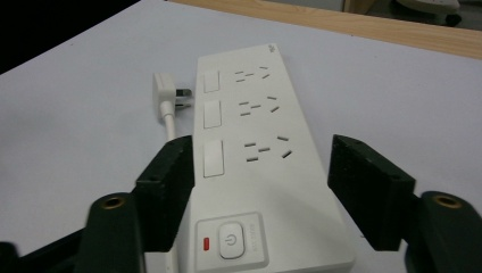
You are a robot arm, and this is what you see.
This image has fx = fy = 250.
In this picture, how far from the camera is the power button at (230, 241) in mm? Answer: 131mm.
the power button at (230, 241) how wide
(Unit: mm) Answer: 14mm.
